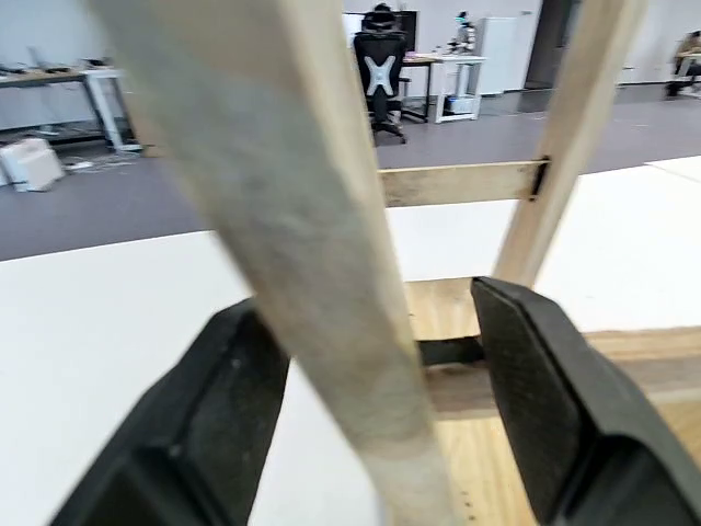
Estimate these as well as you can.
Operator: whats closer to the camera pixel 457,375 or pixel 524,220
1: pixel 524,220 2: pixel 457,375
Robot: 2
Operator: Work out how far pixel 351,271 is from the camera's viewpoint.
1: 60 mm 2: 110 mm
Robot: 1
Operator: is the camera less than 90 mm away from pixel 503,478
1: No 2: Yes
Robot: 1
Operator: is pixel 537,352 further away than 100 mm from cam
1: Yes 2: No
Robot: 2
